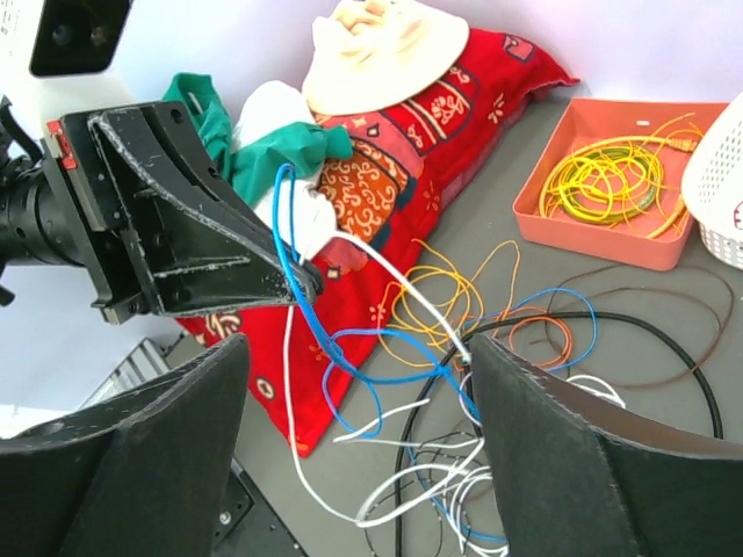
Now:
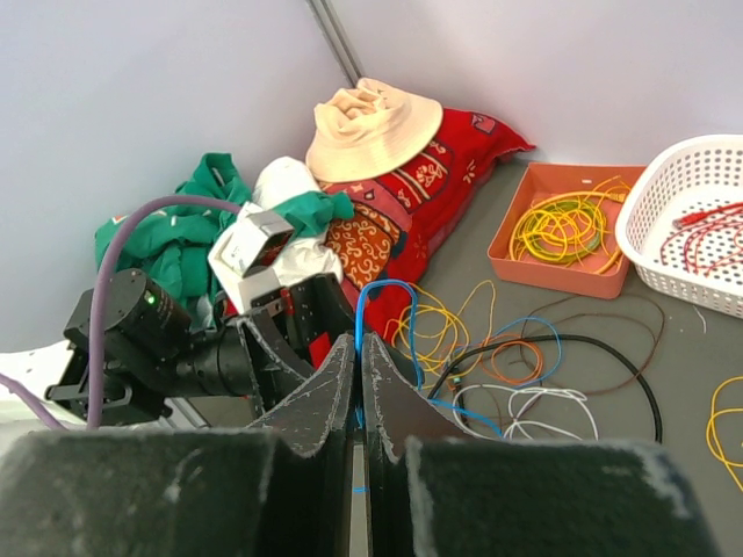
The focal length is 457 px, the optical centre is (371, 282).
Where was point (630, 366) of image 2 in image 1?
[685, 356]
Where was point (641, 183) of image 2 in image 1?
[720, 125]
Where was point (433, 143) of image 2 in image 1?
[454, 69]
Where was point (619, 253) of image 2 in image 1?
[679, 214]
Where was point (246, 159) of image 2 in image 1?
[233, 86]
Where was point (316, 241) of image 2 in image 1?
[306, 185]
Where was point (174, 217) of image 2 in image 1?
hidden
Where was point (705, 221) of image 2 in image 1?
out of view
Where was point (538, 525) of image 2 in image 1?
on the gripper
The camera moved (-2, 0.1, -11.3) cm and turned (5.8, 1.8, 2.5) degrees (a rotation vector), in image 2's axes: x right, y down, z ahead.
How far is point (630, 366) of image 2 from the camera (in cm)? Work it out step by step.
Match in image 1: (685, 356)
Lens distortion: small
Without the rotation = (685, 356) rotated by (-5.8, -1.8, -2.5) degrees = (674, 389)
Parallax in x = 674 - 630 = 44 px
Pixels from centre = 674 - 371 = 303 px
Depth = (focal length · move right - pixels from centre · move ahead) / parallax = (457 · (-2) - 303 · (-11.3)) / 44 = (-914 - (-3423.9)) / 44 = 2509.9 / 44 = 57.0 cm
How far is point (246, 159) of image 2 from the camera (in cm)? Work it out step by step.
Match in image 1: (233, 86)
Lens distortion: small
Without the rotation = (233, 86) rotated by (-5.8, -1.8, -2.5) degrees = (215, 143)
Parallax in x = 215 - 246 = -31 px
Pixels from centre = 215 - 371 = -156 px
Depth = (focal length · move right - pixels from centre · move ahead) / parallax = (457 · (-2) - (-156) · (-11.3)) / (-31) = (-914 - 1762.8) / (-31) = -2676.8 / (-31) = 86.3 cm
